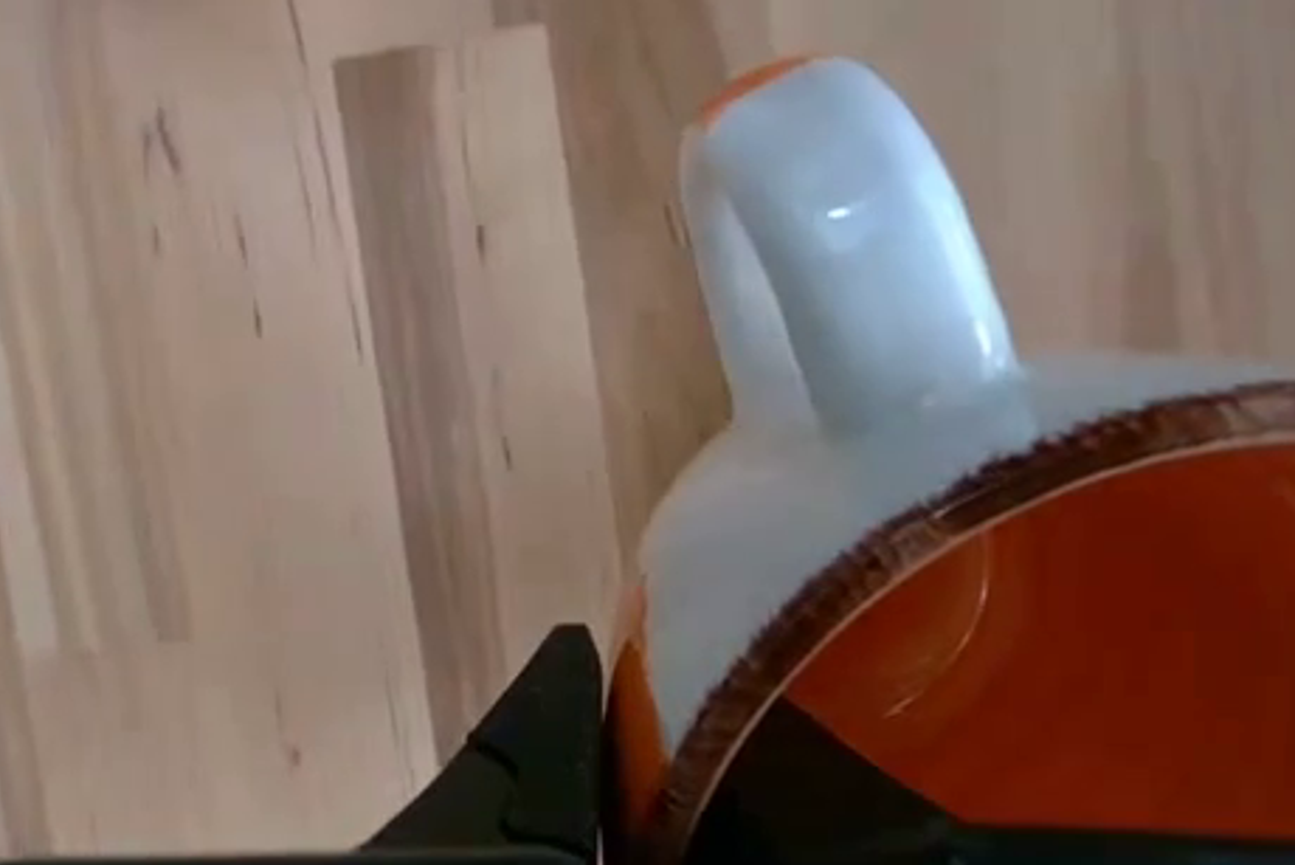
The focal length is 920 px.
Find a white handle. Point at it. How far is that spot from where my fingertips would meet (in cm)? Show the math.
Where the fingertips would meet: at (625, 668), depth ≈ 10.9 cm
White handle: at (829, 215), depth ≈ 7.5 cm
Forward = object depth - fingertip depth = 7.5 - 10.9 = -3.4 cm
Right of the fingertips ≈ 1.4 cm
Down from the fingertips ≈ -4.3 cm
Straight-line distance = sqrt(forward^2 + right^2 + down^2) = sqrt((-3.4)^2 + 1.4^2 + (-4.3)^2) = 5.7 cm
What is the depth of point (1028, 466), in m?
0.06
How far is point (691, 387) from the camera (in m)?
0.18
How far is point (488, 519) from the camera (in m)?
0.19
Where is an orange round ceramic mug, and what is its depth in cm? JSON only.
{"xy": [1054, 564], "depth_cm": 12.4}
